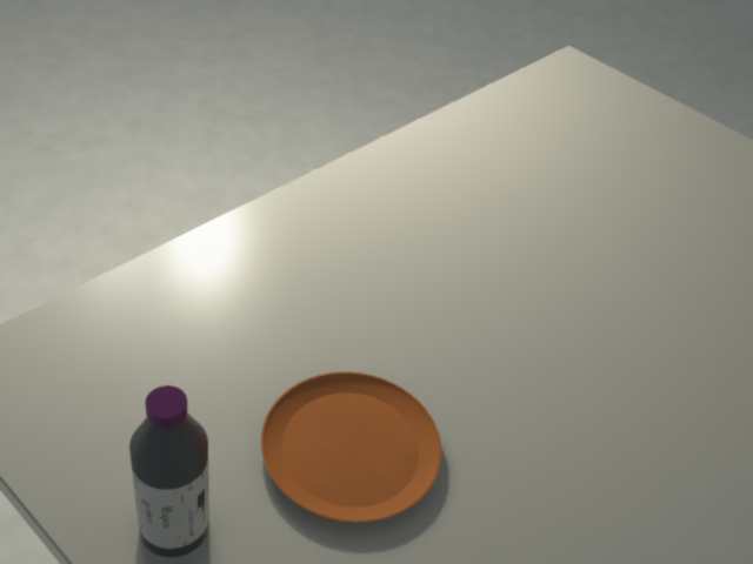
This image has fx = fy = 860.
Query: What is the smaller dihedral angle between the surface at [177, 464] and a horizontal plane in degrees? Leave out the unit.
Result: 64
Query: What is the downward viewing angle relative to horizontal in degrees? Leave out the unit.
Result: 43
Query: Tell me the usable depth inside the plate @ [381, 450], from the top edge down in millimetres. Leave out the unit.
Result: 9
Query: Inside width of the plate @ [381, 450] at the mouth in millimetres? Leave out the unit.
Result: 169
